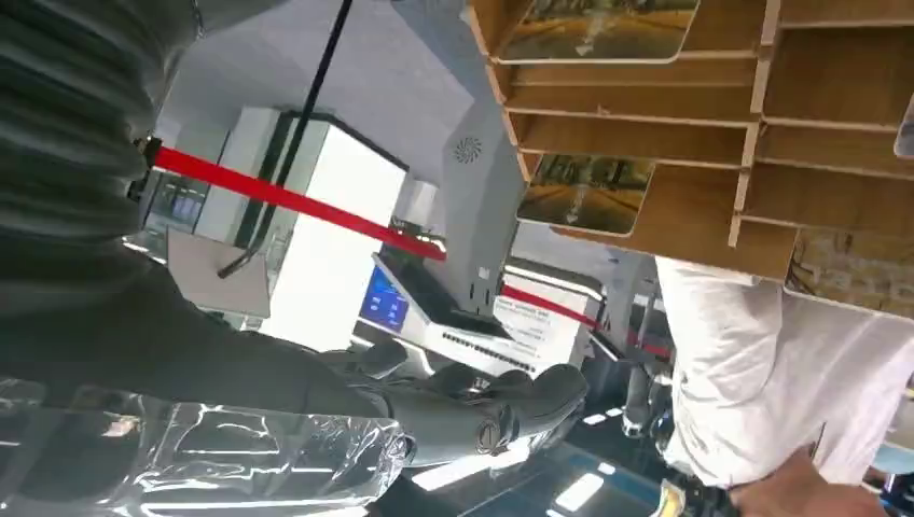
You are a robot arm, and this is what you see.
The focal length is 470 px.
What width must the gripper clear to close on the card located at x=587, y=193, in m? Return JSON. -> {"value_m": 0.044}
